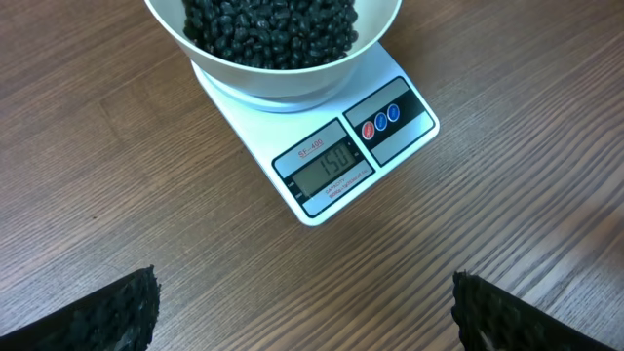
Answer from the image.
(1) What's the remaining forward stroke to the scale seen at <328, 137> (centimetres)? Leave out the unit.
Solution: 17.3
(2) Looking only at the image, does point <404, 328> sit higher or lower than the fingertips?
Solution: lower
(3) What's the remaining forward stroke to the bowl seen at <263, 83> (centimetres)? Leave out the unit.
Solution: 11.6
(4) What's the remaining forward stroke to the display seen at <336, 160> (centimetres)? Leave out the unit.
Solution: 16.4
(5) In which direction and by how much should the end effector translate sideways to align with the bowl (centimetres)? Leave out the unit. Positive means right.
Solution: -2.8
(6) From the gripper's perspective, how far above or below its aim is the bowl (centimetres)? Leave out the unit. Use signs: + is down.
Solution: -4.0
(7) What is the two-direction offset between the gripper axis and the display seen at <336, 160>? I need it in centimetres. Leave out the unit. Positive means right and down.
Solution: +1.9, +2.8
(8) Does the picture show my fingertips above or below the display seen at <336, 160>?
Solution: below
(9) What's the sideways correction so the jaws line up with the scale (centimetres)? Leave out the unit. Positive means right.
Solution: +1.2
